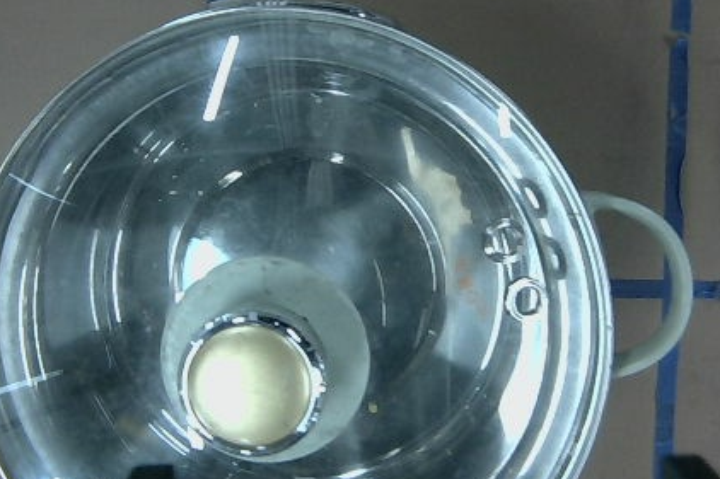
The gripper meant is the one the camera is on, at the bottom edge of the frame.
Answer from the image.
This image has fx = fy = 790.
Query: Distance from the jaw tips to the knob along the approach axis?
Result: 2.9 inches
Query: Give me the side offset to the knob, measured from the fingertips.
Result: Left 1.7 inches
